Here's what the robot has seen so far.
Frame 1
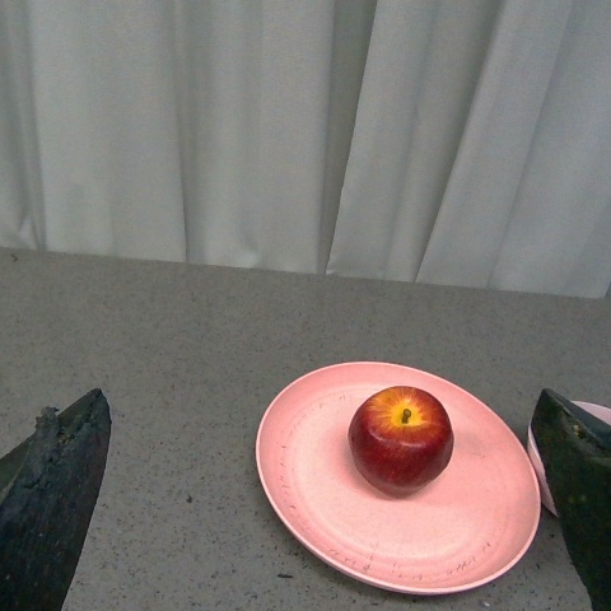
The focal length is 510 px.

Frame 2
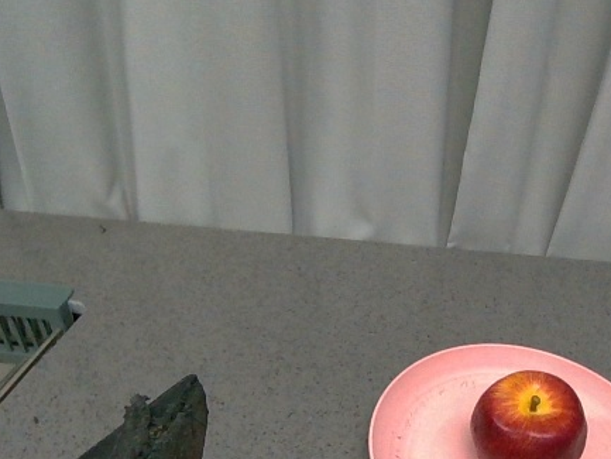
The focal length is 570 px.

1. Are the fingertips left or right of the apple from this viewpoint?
left
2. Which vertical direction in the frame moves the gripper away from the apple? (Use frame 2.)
up
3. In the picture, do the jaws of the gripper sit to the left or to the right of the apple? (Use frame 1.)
left
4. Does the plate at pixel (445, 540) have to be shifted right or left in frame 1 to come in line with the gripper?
left
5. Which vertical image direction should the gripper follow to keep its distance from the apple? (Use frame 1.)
up
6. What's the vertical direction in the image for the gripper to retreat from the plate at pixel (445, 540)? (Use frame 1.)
up
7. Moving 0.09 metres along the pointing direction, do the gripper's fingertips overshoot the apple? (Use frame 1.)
no
